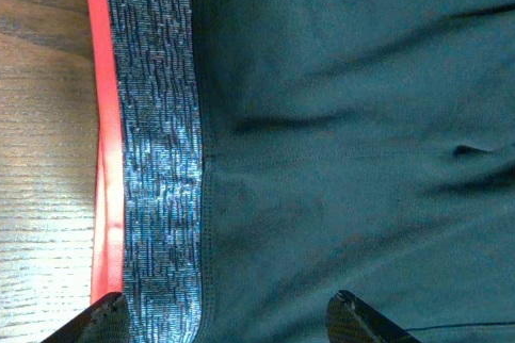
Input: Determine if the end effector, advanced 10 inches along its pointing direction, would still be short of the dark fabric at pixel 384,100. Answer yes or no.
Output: No.
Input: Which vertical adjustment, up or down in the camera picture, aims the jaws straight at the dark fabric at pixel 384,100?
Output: Up.
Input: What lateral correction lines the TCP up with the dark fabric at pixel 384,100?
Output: Right 3.5 inches.
